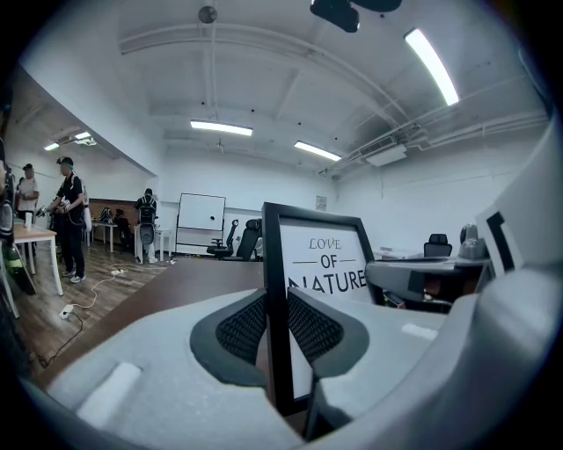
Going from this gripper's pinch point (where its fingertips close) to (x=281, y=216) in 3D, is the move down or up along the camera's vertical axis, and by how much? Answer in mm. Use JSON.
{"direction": "up", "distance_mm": 60}

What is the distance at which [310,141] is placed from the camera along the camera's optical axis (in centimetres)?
321.7

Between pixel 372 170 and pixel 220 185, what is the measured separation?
4.496 meters

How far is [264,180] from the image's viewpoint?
3.887 metres

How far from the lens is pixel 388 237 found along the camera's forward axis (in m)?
2.807

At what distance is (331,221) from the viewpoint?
0.152 meters

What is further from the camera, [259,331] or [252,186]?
[252,186]

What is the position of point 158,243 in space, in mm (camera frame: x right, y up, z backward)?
(-3055, -503, -2716)

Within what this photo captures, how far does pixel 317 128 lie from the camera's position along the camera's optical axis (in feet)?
9.087

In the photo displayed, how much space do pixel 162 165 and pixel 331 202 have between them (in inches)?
221.04

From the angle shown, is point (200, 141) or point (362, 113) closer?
point (362, 113)

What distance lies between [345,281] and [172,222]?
4.145 meters

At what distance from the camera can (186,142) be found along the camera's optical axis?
293.3 centimetres

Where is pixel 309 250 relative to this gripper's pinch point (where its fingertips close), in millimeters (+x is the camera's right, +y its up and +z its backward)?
(24, 26, -25)

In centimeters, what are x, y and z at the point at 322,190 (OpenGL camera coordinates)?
(159.0, 119.9, -458.2)

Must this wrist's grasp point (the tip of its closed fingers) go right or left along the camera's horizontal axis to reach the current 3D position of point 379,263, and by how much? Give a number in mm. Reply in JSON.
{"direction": "right", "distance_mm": 103}

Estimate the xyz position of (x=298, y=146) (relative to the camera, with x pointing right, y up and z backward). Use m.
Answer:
(0.455, 1.721, -2.700)

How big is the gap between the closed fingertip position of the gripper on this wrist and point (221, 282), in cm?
62.7

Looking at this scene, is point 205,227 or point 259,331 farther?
point 205,227

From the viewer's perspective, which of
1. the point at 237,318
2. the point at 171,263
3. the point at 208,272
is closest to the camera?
the point at 237,318

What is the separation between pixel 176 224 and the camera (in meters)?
3.089

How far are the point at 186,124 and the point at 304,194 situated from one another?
395.0cm

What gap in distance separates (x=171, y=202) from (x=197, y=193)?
786 millimetres

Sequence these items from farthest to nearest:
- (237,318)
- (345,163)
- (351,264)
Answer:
(345,163), (351,264), (237,318)

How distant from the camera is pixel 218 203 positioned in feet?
11.157

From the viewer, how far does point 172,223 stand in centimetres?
306.3

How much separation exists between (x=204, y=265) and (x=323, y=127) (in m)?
3.592
